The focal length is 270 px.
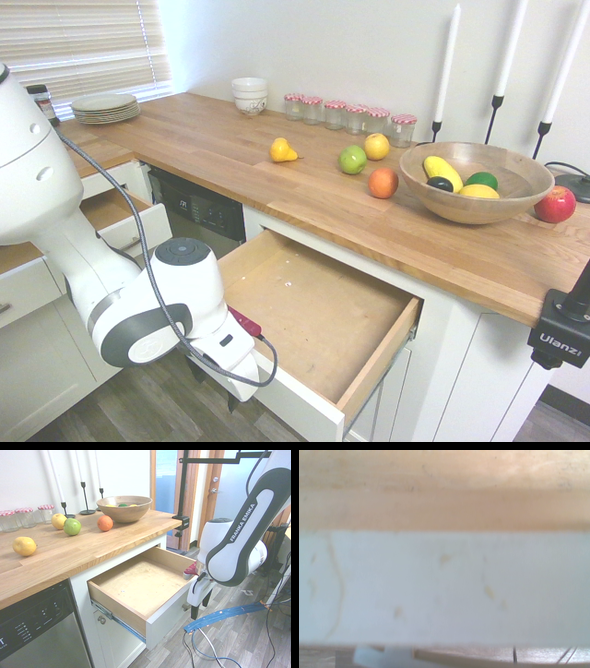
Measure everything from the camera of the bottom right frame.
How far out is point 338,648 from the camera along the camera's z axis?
0.86 meters

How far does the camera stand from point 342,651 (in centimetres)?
87.0

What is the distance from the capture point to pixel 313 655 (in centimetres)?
87.2

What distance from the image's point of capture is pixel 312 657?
34.31 inches
